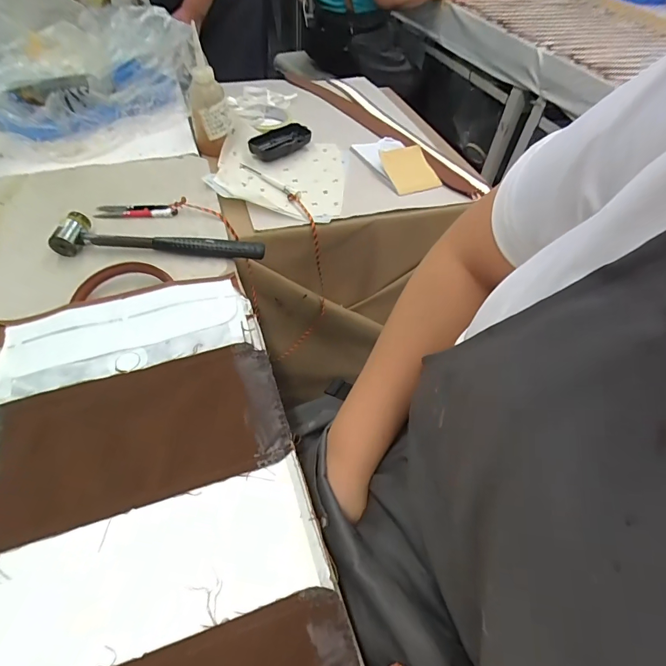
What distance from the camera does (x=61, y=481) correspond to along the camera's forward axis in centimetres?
30.4

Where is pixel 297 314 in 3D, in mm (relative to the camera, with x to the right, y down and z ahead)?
(-61, -31, 674)

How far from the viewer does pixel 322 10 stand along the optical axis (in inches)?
60.84

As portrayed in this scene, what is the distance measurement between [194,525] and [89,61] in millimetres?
672

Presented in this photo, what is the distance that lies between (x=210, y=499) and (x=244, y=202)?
1.392ft

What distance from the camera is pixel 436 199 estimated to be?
0.623m

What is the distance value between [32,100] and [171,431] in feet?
2.212

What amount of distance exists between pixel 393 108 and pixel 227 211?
47.9cm

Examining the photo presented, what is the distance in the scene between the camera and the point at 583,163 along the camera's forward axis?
0.202 m

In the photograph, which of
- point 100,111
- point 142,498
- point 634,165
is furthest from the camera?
point 100,111

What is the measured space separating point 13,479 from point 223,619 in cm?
19.5

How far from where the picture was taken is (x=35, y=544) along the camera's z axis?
0.278 m

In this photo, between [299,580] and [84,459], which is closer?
[299,580]

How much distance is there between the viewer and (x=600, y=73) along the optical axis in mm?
1024

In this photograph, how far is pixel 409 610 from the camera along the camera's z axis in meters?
0.264

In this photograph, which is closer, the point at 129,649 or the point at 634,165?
the point at 634,165

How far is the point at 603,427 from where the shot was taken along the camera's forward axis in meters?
0.143

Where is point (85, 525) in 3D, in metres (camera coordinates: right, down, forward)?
(-0.180, 0.140, 0.287)

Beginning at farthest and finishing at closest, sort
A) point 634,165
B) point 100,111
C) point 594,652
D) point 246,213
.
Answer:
point 100,111
point 246,213
point 634,165
point 594,652

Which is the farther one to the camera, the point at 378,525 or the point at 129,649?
the point at 378,525

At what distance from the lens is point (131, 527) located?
28.8 cm

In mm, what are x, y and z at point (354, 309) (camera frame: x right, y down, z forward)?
(39, -43, 719)

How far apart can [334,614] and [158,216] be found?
0.485 meters
